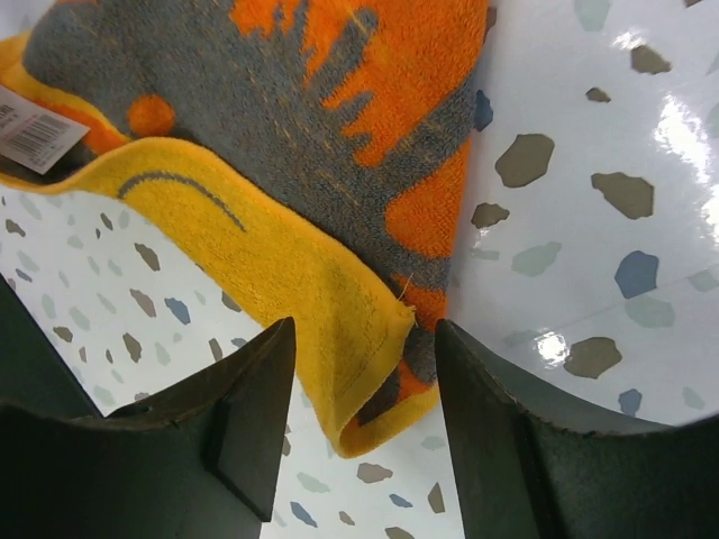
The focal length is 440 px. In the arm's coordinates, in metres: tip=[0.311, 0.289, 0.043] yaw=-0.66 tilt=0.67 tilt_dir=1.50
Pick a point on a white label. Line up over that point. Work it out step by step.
White label: pixel (36, 135)
Going straight down, the gripper lands at: (370, 323)
Error right in the picture ~ -0.146 m
Error up in the picture ~ 0.061 m
Picture right, in the arm's axes = (cos(yaw), sin(yaw)) = (cos(-0.66), sin(-0.66)) = (0.790, -0.613)
Picture up, in the arm's axes = (-sin(yaw), cos(yaw)) = (0.613, 0.790)
Move = error right * picture right + error up * picture up = -0.146 * (0.790, -0.613) + 0.061 * (0.613, 0.790) = (-0.078, 0.138) m
Goal = tip + move = (0.311, 0.289) + (-0.078, 0.138) = (0.233, 0.427) m
Length of the move = sqrt((-0.078)**2 + 0.138**2) = 0.159 m
Lined up to begin with (within 0.02 m)? 0.159 >= 0.02, so no
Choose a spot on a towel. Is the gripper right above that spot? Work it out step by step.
Towel: pixel (288, 135)
Going straight down, the gripper lands at: (370, 323)
Error right in the picture ~ -0.034 m
Error up in the picture ~ 0.062 m
Picture right, in the arm's axes = (cos(yaw), sin(yaw)) = (cos(-0.66), sin(-0.66)) = (0.790, -0.613)
Picture up, in the arm's axes = (-sin(yaw), cos(yaw)) = (0.613, 0.790)
Move = error right * picture right + error up * picture up = -0.034 * (0.790, -0.613) + 0.062 * (0.613, 0.790) = (0.011, 0.070) m
Goal = tip + move = (0.311, 0.289) + (0.011, 0.070) = (0.322, 0.359) m
Length of the move = sqrt(0.011**2 + 0.070**2) = 0.071 m
Lined up (within 0.02 m)? 0.071 >= 0.02, so no
